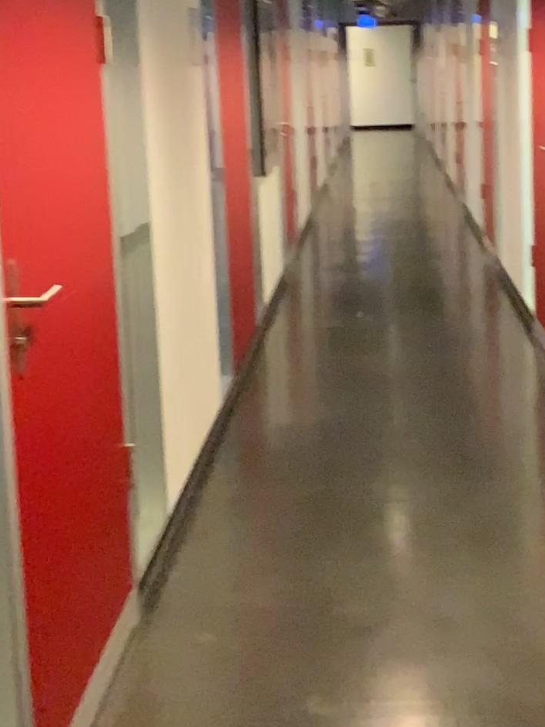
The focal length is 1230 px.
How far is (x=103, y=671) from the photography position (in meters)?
3.13

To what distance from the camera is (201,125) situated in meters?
4.89

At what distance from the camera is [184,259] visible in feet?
14.7

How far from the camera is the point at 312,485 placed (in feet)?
14.6

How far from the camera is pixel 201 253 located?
192 inches

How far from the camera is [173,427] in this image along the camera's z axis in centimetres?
427

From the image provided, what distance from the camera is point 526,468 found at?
444 centimetres

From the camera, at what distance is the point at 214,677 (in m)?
3.13

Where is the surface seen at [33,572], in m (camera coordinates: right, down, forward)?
(-0.47, 0.41, 2.56)

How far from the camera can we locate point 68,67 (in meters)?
2.77
